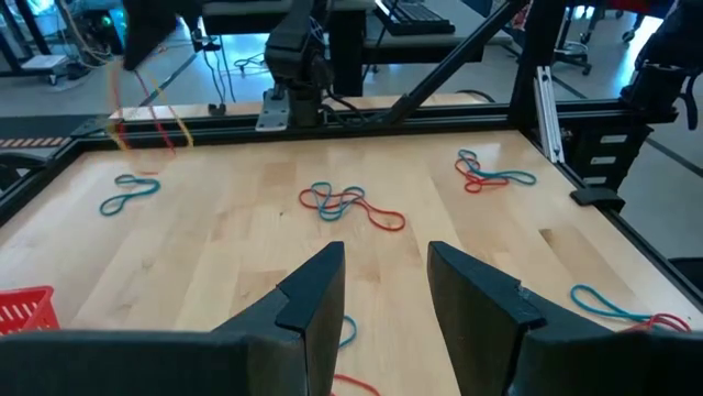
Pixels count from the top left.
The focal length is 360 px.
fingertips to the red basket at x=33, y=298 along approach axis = 0.136 m
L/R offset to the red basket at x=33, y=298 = left 0.263 m
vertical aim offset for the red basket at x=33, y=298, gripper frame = down 0.111 m
